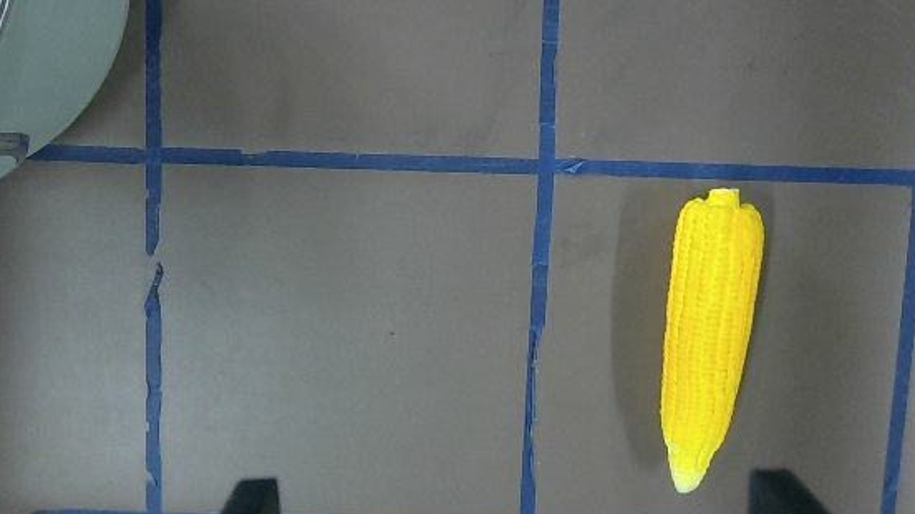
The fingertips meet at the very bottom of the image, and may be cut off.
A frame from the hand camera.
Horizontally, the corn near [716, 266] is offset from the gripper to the right.
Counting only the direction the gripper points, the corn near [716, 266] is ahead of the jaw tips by 286 millimetres.
